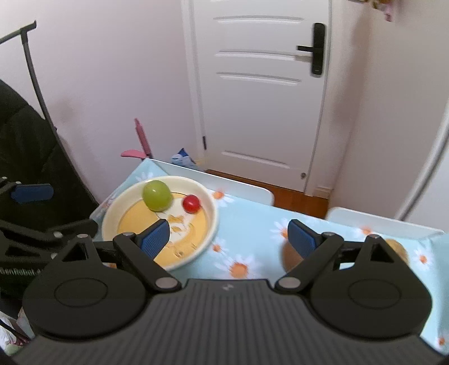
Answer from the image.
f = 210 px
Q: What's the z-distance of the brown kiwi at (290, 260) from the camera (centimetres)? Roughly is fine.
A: 26 cm.
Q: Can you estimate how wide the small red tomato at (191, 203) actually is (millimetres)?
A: 32 mm.
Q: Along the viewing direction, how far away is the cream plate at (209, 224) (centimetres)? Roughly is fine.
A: 33 cm.
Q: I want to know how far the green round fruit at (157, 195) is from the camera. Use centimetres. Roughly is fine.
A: 34 cm.
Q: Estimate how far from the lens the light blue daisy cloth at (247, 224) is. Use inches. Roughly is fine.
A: 13 in.
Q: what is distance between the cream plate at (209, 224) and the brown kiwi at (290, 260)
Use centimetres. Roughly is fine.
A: 14 cm.
